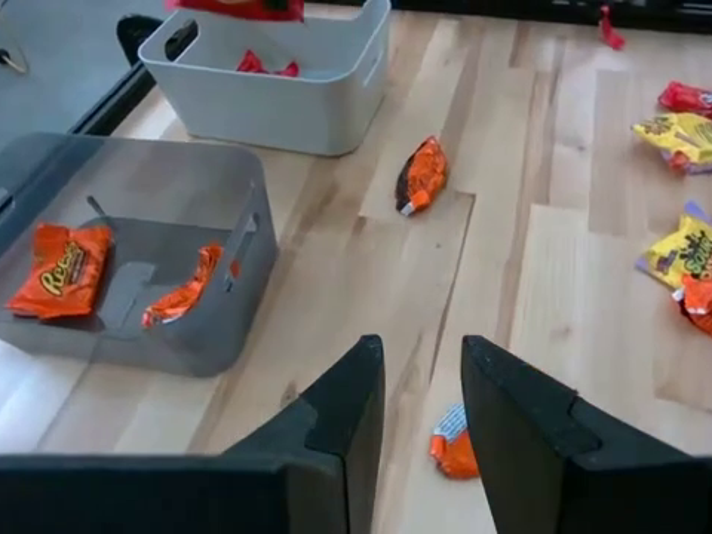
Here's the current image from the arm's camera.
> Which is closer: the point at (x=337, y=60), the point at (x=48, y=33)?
the point at (x=337, y=60)
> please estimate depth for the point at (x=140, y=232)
39.6 cm
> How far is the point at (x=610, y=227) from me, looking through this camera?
35.1 cm
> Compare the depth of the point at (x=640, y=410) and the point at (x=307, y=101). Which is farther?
the point at (x=307, y=101)
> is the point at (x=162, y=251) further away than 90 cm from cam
nope
